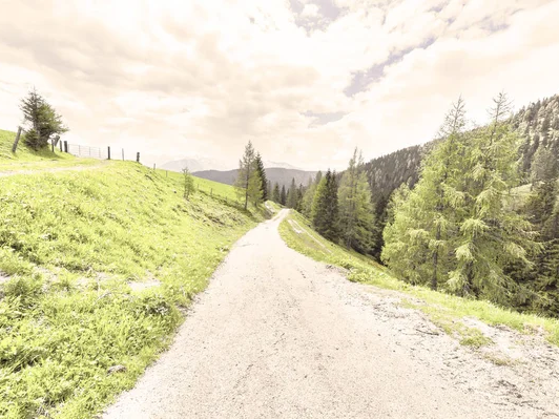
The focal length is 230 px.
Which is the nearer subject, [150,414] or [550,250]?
[150,414]

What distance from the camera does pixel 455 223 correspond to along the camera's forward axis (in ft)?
51.5

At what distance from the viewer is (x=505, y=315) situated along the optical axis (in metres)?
7.46

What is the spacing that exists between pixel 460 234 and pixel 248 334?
15912mm

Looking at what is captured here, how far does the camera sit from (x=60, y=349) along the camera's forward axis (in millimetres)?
5284

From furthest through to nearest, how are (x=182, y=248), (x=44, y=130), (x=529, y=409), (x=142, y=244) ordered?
(x=44, y=130) → (x=182, y=248) → (x=142, y=244) → (x=529, y=409)

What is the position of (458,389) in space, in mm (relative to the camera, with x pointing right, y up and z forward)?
(3924, -3930, 4895)

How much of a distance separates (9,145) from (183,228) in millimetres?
24363

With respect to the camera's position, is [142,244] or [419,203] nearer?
[142,244]

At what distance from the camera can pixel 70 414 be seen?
4.11 meters

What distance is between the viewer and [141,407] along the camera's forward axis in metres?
4.58

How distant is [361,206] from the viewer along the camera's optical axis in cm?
4866

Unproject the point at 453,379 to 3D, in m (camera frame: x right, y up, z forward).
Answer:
(4.02, -3.93, 5.17)

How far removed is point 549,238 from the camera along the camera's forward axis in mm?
32530

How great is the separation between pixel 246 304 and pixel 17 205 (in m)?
9.28

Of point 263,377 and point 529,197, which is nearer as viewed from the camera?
point 263,377

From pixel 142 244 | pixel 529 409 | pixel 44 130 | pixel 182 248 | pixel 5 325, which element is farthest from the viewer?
pixel 44 130

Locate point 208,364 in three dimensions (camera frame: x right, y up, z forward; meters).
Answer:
(-1.71, -3.80, 5.83)

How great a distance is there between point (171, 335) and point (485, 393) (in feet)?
25.8

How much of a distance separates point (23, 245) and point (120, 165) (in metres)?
25.1

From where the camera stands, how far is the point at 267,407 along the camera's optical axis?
4.52 m

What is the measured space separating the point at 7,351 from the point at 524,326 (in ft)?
42.8

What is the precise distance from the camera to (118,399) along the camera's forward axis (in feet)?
15.6
